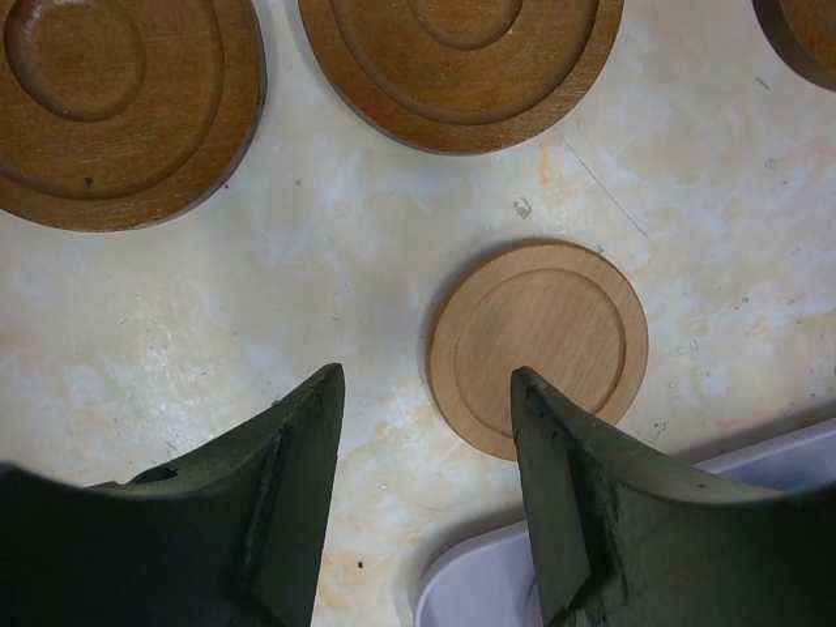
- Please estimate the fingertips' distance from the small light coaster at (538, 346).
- The gap is 6.6 cm.
